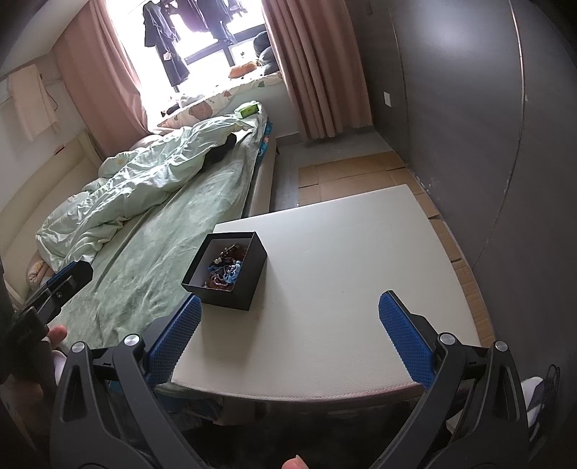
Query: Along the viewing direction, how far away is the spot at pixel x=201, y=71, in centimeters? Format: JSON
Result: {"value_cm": 204.7}
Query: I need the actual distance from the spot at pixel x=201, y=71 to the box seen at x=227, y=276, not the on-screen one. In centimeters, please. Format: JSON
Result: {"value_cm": 283.4}
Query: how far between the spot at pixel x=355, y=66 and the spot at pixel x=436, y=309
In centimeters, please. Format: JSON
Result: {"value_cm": 169.5}
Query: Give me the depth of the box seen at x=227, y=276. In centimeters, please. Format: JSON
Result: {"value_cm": 35.0}
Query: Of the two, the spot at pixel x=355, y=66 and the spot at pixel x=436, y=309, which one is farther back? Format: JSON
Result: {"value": "spot at pixel x=355, y=66"}
